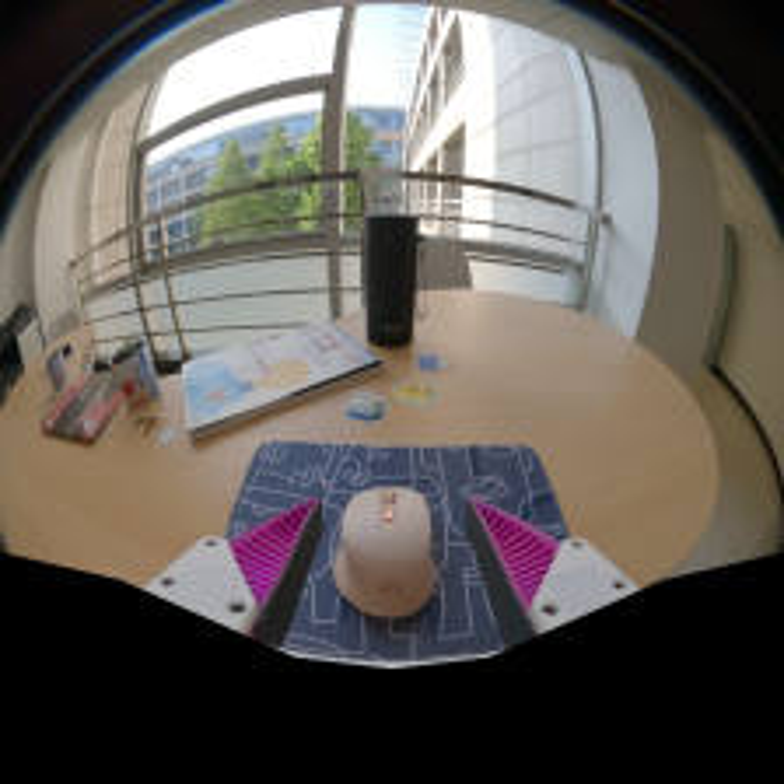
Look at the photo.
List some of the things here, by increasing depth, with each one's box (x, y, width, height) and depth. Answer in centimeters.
1. dark blue mouse pad: [228, 441, 339, 224]; 16.9 cm
2. beige computer mouse: [332, 486, 102, 130]; 17.1 cm
3. blue sticker: [346, 392, 42, 28]; 37.4 cm
4. white book: [182, 322, 200, 119]; 37.5 cm
5. yellow sticker: [392, 382, 42, 24]; 40.0 cm
6. black tumbler: [360, 214, 60, 132]; 41.1 cm
7. blue sticker: [416, 354, 39, 17]; 47.1 cm
8. gray chair: [424, 234, 48, 56]; 117.1 cm

